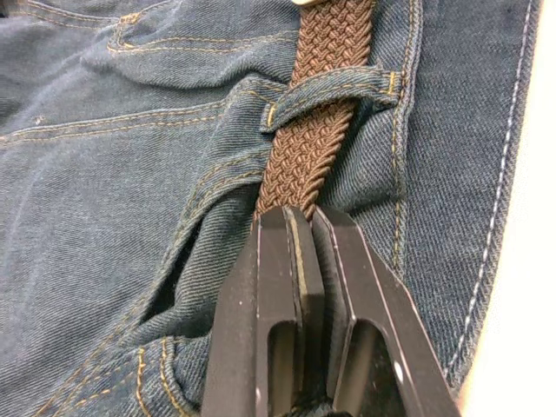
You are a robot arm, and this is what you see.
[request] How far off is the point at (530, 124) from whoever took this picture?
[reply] From where the picture was taken, the point at (530, 124) is about 106 millimeters away.
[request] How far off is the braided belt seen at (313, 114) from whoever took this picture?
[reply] From where the picture was taken, the braided belt seen at (313, 114) is about 111 millimeters away.
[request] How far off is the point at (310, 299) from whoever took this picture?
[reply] From where the picture was taken, the point at (310, 299) is about 62 millimeters away.
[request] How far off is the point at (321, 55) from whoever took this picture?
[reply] From where the picture was taken, the point at (321, 55) is about 121 millimeters away.
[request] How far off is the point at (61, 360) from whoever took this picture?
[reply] From where the picture was taken, the point at (61, 360) is about 129 millimeters away.
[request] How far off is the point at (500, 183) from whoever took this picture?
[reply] From where the picture was taken, the point at (500, 183) is about 94 millimeters away.
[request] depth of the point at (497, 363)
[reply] The distance between the lens and the point at (497, 363) is 89 millimeters.
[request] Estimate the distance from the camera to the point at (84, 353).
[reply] Seen from the camera, the point at (84, 353) lies at a depth of 125 millimeters.
